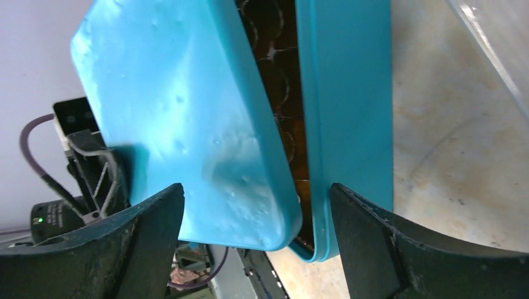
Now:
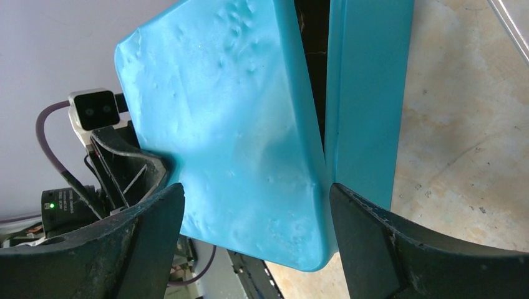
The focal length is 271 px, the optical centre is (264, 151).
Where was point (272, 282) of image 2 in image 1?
[279, 284]
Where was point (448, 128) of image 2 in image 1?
[423, 118]
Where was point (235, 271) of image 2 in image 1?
[246, 274]
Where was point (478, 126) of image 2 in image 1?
[450, 114]
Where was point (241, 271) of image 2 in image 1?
[251, 273]
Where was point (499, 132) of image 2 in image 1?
[469, 120]
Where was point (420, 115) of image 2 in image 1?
[396, 107]
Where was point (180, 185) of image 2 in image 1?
on the gripper
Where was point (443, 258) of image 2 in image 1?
on the gripper
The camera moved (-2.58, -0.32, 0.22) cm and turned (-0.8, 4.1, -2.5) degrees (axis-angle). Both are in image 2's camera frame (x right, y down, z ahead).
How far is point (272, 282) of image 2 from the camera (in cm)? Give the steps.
In image 1: (279, 284)
Lens distortion: small
Corrected for the turn = (279, 284) rotated by (0.8, -4.1, 2.5) degrees = (254, 279)
Shift in x = 254 − 272 = -18 px
Pixels from centre = 254 − 264 = -10 px
Depth = (focal length × move right − pixels from centre × move ahead) / shift = (271 × (-2.58) − (-10) × 0.22) / (-18) = (-699.18 − (-2.2)) / (-18) = -696.98 / (-18) = 38.7 cm
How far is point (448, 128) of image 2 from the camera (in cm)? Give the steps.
In image 1: (423, 118)
Lens distortion: small
Corrected for the turn = (423, 118) rotated by (0.8, -4.1, 2.5) degrees = (399, 122)
Shift in x = 399 − 448 = -49 px
Pixels from centre = 399 − 264 = 135 px
Depth = (focal length × move right − pixels from centre × move ahead) / shift = (271 × (-2.58) − 135 × 0.22) / (-49) = (-699.18 − 29.7) / (-49) = -728.88 / (-49) = 14.9 cm
